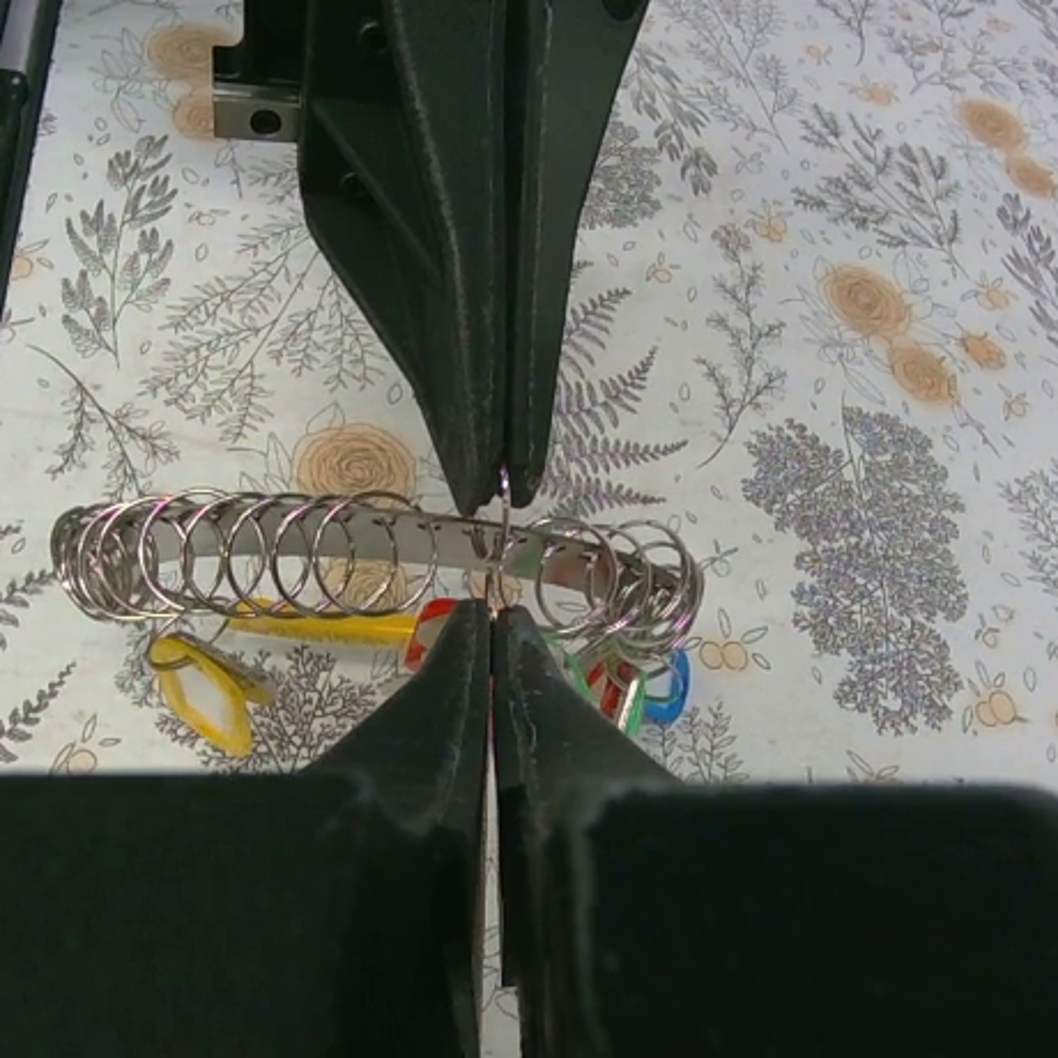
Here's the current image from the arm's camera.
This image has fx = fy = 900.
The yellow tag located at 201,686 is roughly 0.8 inches across.
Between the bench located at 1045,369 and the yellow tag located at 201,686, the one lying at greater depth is the bench.
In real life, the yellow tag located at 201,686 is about 1.2 inches long.
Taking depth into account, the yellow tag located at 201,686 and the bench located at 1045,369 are 14.3 inches apart.
